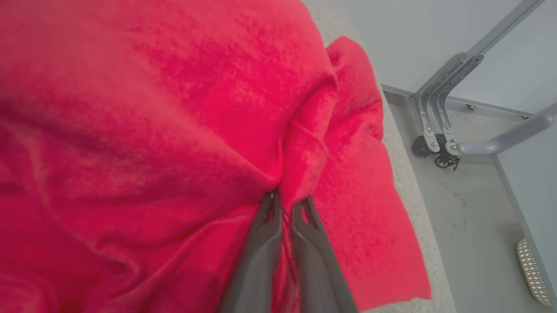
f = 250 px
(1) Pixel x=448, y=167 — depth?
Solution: Approximately 30.0 inches.
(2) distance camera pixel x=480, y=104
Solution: Approximately 34.5 inches.
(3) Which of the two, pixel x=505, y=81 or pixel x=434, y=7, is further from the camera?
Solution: Pixel x=505, y=81.
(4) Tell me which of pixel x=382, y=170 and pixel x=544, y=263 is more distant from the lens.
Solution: Pixel x=544, y=263.
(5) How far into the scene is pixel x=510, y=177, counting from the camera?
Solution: Approximately 26.6 inches.
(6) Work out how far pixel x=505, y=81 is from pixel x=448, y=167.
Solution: Approximately 13.0 inches.
